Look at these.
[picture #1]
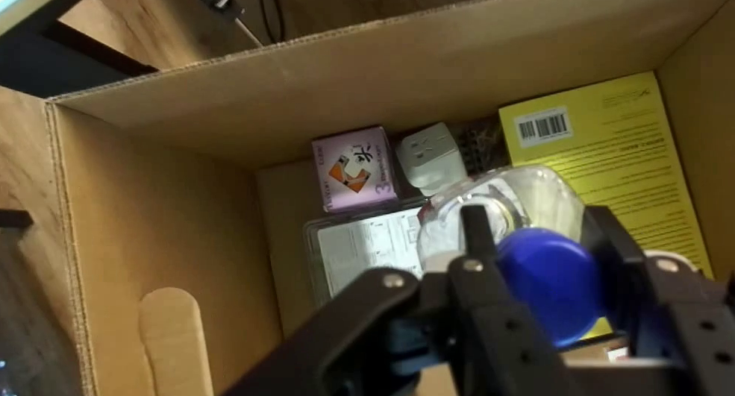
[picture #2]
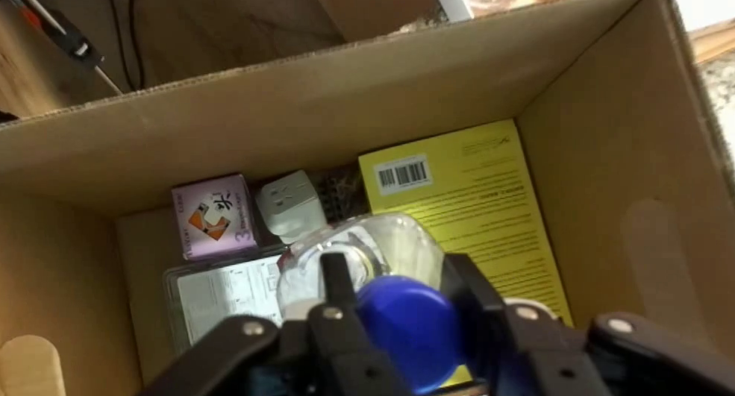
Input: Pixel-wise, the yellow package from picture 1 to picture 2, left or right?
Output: left
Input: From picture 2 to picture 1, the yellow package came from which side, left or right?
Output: left
